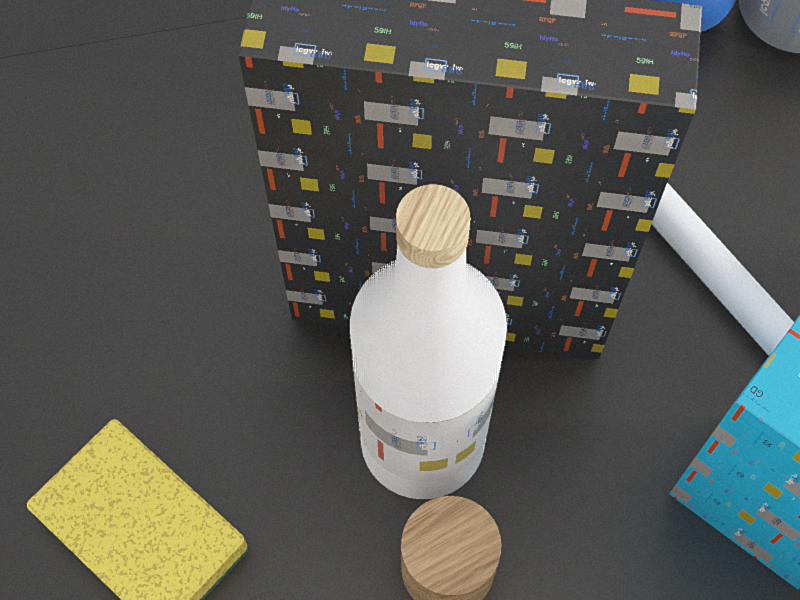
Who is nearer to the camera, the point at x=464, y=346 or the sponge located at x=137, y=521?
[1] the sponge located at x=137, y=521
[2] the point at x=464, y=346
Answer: [2]
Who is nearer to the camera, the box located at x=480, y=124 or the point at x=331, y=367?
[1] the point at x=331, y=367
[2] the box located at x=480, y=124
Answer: [2]
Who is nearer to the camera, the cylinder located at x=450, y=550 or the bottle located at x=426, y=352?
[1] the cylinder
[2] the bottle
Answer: [2]
